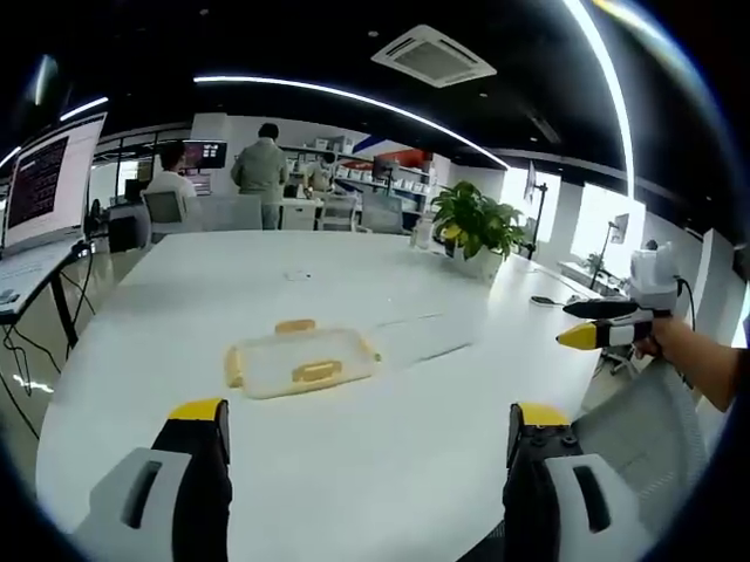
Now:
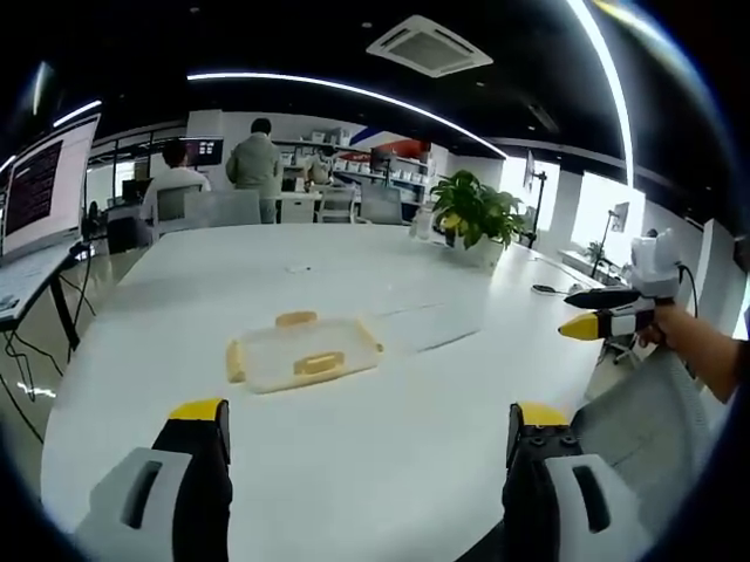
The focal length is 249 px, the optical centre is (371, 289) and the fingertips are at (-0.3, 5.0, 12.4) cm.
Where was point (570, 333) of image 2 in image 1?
[568, 342]
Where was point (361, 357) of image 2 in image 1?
[359, 366]
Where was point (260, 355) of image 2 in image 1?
[259, 362]
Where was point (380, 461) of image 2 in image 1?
[376, 468]
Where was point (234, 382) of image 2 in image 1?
[233, 387]
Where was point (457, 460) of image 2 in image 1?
[453, 467]
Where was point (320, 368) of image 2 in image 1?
[318, 376]
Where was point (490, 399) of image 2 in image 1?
[486, 408]
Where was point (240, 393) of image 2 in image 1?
[238, 398]
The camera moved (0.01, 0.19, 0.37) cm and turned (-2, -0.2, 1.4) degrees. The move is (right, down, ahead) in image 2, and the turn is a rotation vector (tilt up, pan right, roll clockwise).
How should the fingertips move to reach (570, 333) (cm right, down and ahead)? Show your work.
In image 1: (568, 342)
Lens distortion: too large to triangulate
Depth by eye ≈ 20.3 cm
Right of the camera ≈ 21.6 cm
Down from the camera ≈ 4.7 cm
Offset = (right, down, depth) - fingertips = (21.6, 4.7, 20.3) - (-0.3, 5.0, 12.4) = (21.9, -0.3, 7.9) cm
Between the fingers? no
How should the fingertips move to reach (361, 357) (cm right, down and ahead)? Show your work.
In image 1: (359, 366)
Lens distortion: small
Without the rotation = (359, 366) rotated by (2, 0.2, -1.4) degrees = (362, 357)
Parallax in x = 362 - 361 = 1 px, too small to triangulate
Depth by eye ≈ 31.7 cm
Right of the camera ≈ -1.3 cm
Down from the camera ≈ 8.9 cm
Offset = (right, down, depth) - fingertips = (-1.3, 8.9, 31.7) - (-0.3, 5.0, 12.4) = (-1.0, 3.9, 19.3) cm
Between the fingers? no
